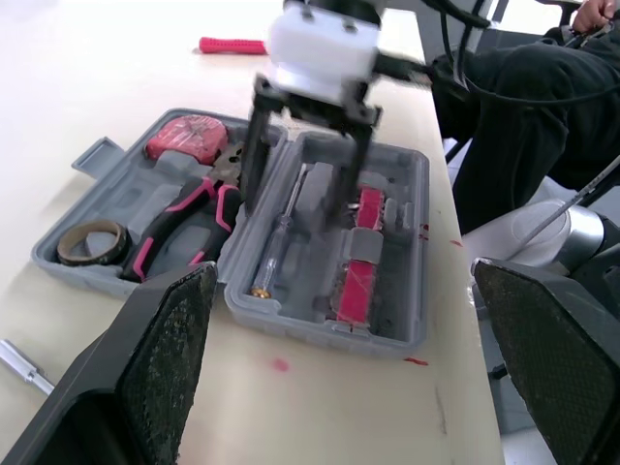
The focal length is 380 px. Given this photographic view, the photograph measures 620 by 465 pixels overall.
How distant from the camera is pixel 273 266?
0.24 m

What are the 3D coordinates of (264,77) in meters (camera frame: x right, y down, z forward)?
(-0.027, -0.092, 0.222)

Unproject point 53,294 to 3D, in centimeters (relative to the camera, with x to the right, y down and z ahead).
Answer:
(-16.1, 3.7, 23.8)

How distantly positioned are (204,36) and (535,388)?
58.4 centimetres

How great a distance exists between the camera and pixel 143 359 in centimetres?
6.1

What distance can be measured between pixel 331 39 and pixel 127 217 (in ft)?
0.61

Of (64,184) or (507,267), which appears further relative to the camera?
(64,184)

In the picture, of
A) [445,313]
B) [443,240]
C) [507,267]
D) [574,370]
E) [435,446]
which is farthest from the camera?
[443,240]

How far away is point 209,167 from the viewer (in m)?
0.30

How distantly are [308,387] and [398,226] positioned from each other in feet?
0.42

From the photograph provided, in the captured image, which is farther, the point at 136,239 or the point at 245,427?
the point at 136,239

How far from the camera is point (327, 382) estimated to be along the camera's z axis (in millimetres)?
210

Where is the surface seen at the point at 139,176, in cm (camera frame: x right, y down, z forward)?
(-13.6, -4.7, 30.4)

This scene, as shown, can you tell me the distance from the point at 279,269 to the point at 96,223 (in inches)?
4.93

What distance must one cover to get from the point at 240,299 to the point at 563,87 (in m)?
0.76

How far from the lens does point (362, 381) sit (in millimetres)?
211

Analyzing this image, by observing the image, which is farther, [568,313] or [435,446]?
[435,446]

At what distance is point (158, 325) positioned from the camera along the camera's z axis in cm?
6.6

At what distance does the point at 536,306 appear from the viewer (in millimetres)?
75

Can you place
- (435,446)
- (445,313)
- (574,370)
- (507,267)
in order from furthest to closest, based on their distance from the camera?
(445,313), (435,446), (507,267), (574,370)

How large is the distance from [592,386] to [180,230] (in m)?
0.24

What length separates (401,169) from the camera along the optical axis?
0.33 meters

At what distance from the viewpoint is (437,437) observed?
0.19m
